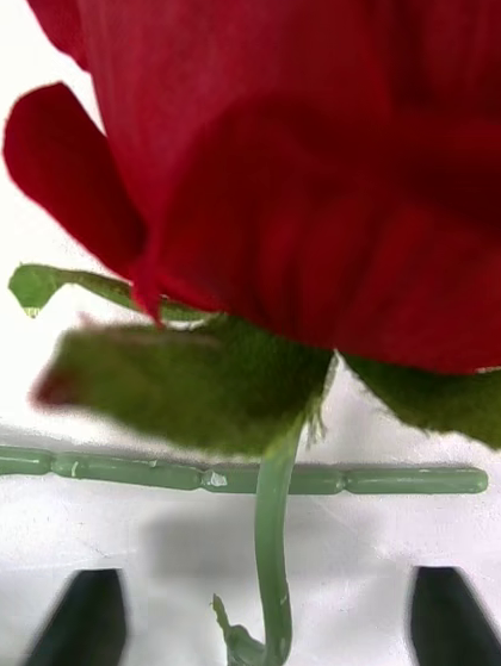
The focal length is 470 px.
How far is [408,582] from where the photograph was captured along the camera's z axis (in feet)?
0.374

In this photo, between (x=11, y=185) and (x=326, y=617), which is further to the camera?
(x=326, y=617)

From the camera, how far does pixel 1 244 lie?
0.293 feet

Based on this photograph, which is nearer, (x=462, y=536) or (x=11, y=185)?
(x=11, y=185)

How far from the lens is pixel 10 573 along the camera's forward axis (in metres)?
0.117

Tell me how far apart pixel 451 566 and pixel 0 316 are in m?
0.118

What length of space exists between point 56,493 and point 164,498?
0.025 metres

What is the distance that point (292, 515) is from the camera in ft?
0.355

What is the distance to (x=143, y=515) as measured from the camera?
0.109 meters

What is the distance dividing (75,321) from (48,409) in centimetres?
2.2

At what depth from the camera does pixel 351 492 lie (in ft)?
0.342

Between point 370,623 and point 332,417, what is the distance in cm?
6.3

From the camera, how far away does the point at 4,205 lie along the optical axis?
0.087 metres

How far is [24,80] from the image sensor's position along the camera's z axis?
3.16 inches

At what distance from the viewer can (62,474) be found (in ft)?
0.341

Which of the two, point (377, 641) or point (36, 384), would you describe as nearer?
point (36, 384)

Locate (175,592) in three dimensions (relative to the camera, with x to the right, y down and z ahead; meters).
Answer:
(-0.019, 0.067, 0.117)

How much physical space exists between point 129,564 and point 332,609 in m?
0.053

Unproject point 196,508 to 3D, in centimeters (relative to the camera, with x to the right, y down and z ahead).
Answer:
(-1.3, 4.1, 10.8)

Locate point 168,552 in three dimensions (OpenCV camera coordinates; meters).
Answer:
(-0.020, 0.054, 0.113)
